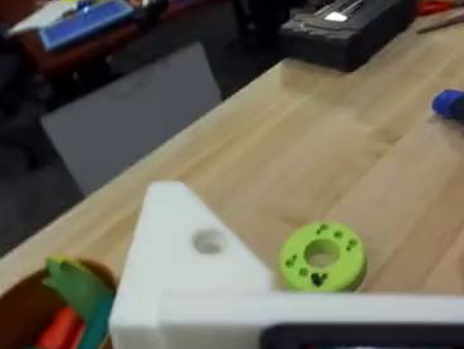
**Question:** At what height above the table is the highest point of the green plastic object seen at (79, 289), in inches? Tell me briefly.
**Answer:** It reaches 4.6 inches.

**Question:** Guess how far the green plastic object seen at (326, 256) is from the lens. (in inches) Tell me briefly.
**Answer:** Around 19.5 inches.

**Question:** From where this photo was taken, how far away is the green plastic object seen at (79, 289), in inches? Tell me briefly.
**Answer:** Roughly 15.9 inches from the viewpoint.

